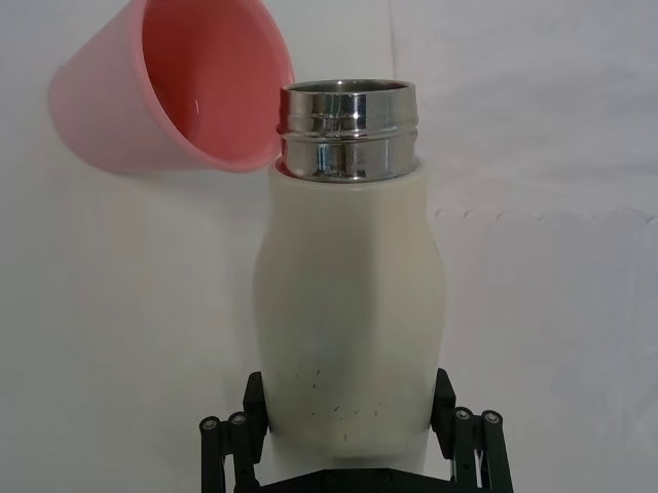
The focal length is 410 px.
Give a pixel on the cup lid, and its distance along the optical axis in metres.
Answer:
(176, 83), 0.185 metres

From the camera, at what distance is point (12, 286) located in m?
0.16

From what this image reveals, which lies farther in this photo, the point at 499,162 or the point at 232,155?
the point at 499,162

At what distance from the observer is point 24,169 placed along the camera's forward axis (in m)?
0.16

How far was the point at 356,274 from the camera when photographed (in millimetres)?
110

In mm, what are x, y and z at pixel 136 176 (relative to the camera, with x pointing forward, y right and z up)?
(197, -96, 38)

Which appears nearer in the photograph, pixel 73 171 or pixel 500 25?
pixel 73 171

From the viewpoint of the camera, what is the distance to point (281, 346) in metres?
0.13

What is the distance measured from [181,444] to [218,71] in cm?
18.8

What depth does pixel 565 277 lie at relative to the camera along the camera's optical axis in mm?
346

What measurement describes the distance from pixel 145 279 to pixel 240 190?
8.0 centimetres

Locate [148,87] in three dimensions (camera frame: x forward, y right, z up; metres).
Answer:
(0.114, -0.052, 0.047)

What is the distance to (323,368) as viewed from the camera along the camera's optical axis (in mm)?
124

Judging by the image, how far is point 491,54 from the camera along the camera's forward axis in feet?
1.16

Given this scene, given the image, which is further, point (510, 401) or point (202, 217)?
point (510, 401)

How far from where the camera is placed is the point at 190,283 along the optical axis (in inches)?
8.68

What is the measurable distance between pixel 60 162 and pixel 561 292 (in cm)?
37.0

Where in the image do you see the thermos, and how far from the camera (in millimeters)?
(349,308), 114 millimeters

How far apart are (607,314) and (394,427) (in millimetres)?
283
